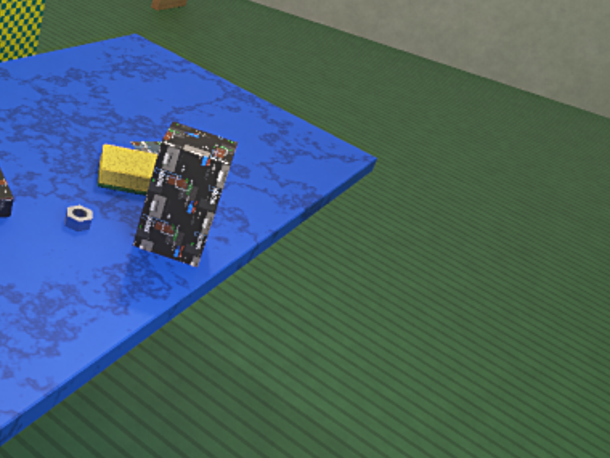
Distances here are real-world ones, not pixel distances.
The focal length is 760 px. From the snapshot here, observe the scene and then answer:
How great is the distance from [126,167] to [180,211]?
0.555 ft

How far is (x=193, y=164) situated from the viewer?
35.73 inches

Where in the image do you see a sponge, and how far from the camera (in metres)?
[126,169], 1.059 metres

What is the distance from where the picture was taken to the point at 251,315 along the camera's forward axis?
1955 mm

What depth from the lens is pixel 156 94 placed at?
137.9cm

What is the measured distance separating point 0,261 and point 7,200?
0.091 metres

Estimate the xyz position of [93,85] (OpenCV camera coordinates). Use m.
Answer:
(-0.379, -0.255, 1.322)

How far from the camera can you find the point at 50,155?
108.4 centimetres

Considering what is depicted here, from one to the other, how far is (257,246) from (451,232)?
171.5 cm

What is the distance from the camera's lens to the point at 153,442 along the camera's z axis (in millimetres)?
1528

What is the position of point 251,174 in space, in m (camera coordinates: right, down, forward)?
(-0.087, -0.088, 1.240)

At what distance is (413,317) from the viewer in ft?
7.208

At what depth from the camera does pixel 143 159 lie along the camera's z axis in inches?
43.21

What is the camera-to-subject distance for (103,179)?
1.051 metres
